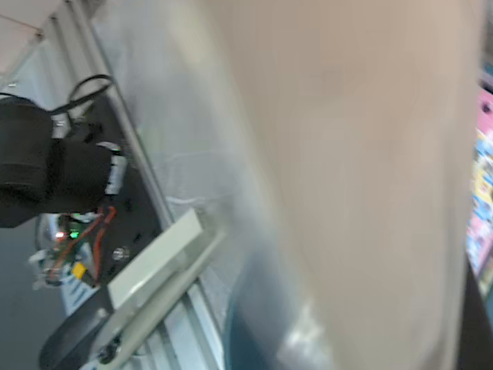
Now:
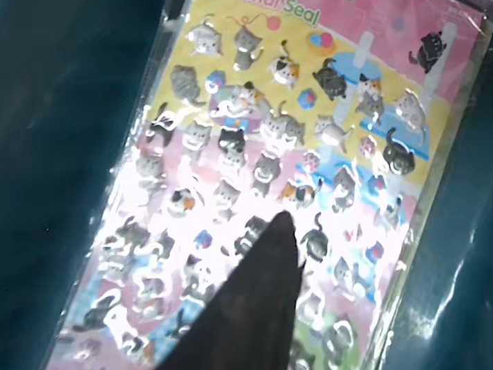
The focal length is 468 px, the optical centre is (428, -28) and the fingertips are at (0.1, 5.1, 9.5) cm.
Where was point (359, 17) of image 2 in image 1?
[489, 122]
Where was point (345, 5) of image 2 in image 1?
[483, 115]
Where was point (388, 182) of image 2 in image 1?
[491, 207]
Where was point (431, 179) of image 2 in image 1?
out of view
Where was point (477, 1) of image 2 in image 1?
out of view
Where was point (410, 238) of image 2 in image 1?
out of view
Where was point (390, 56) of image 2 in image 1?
out of view
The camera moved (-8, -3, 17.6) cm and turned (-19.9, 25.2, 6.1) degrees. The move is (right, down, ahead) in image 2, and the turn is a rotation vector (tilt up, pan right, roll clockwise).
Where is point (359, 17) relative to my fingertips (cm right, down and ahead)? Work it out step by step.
Match in image 1: (489, 122)
Lens distortion: small
Corrected for the turn = (489, 122) rotated by (19.9, -25.2, -6.1) degrees = (285, -41)
Parallax in x = 285 - 359 = -74 px
Pixels from centre = 285 - 428 = -143 px
Depth = (focal length · move right - pixels from centre · move ahead) / parallax = (468 · (-8) - (-143) · 17.6) / (-74) = (-3744 - (-2516.8)) / (-74) = -1227.2 / (-74) = 16.6 cm
Right of the camera = (x - centre x) · depth / focal length = (359 - 428) · 16.6 / 468 = -2.4 cm
Down from the camera = (y - centre y) · depth / focal length = (17 - (-28)) · 16.6 / 468 = 1.6 cm
From the fingertips = (right, down, depth) - fingertips = (-2.4, 1.6, 16.6) - (0.1, 5.1, 9.5) = (-2.5, -3.5, 7.1) cm
Between the fingers? no
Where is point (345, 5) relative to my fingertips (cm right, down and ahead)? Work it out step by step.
Match in image 1: (483, 115)
Lens distortion: small
Corrected for the turn = (483, 115) rotated by (19.9, -25.2, -6.1) degrees = (278, -47)
Parallax in x = 278 - 345 = -67 px
Pixels from centre = 278 - 428 = -150 px
Depth = (focal length · move right - pixels from centre · move ahead) / parallax = (468 · (-8) - (-150) · 17.6) / (-67) = (-3744 - (-2640)) / (-67) = -1104 / (-67) = 16.5 cm
Right of the camera = (x - centre x) · depth / focal length = (345 - 428) · 16.5 / 468 = -2.9 cm
Down from the camera = (y - centre y) · depth / focal length = (5 - (-28)) · 16.5 / 468 = 1.2 cm
From the fingertips = (right, down, depth) - fingertips = (-2.9, 1.2, 16.5) - (0.1, 5.1, 9.5) = (-3.0, -3.9, 7.0) cm
Between the fingers? no
